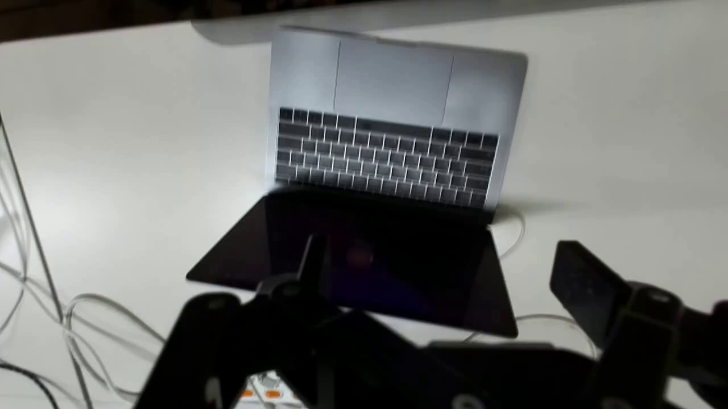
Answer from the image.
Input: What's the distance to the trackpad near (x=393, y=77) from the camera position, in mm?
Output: 501 millimetres
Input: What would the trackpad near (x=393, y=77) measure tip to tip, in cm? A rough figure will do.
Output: 13 centimetres
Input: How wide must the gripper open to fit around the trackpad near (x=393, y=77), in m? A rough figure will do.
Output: 0.09 metres
